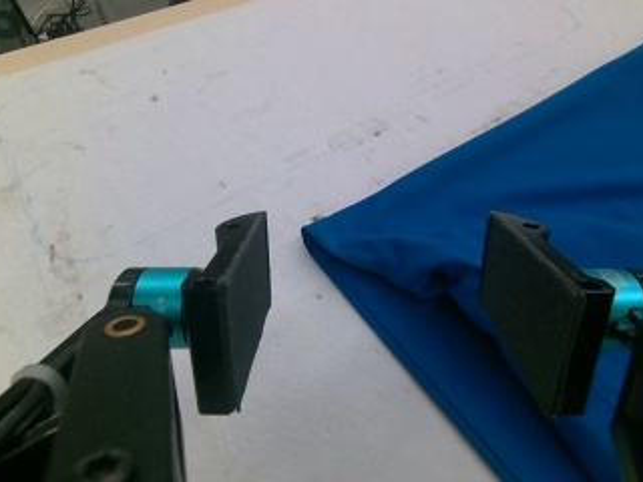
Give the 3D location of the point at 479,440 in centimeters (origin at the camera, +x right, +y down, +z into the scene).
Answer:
(5.5, 7.0, 15.0)

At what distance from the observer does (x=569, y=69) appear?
0.976 ft

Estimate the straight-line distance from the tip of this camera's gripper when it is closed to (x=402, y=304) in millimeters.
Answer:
79

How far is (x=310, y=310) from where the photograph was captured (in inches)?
7.35

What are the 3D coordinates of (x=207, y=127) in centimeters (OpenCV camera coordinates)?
(-6.9, -7.0, 27.0)

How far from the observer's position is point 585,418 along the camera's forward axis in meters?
0.149

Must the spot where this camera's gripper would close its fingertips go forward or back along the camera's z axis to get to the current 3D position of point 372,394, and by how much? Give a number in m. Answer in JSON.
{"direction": "forward", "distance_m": 0.052}

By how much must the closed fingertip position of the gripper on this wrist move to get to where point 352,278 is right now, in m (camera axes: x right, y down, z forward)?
(0.000, 0.015, 0.082)

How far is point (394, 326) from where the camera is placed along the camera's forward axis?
178mm

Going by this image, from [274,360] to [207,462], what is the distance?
1.66 inches

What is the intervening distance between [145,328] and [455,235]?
161 mm

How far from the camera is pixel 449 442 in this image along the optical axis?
15.2 centimetres

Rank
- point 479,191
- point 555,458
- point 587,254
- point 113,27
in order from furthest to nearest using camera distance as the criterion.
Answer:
point 113,27 → point 479,191 → point 587,254 → point 555,458

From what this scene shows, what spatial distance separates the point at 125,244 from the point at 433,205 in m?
0.152

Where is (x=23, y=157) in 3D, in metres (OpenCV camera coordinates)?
(-0.173, -0.049, 0.259)

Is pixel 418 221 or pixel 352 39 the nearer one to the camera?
pixel 418 221

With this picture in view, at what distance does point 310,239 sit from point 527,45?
0.803ft

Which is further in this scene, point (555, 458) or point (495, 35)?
point (495, 35)

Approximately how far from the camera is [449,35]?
332 millimetres

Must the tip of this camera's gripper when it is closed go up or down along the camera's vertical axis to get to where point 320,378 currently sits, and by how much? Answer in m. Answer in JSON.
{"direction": "down", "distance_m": 0.051}

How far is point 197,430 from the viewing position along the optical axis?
0.158 m

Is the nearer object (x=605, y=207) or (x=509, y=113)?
(x=605, y=207)

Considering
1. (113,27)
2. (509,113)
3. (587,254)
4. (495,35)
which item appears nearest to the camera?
(587,254)

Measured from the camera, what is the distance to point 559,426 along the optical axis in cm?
15.0

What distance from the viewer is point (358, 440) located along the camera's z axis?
15.3 centimetres

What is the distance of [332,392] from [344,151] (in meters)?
0.139

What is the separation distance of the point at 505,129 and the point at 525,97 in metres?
0.045
